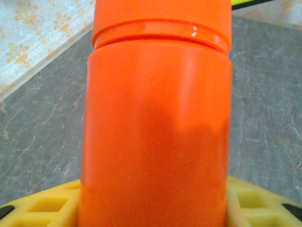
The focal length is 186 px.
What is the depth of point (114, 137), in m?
0.053
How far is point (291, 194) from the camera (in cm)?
26.8
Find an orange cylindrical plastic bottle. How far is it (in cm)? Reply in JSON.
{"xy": [156, 123], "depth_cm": 5.1}
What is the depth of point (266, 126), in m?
0.331
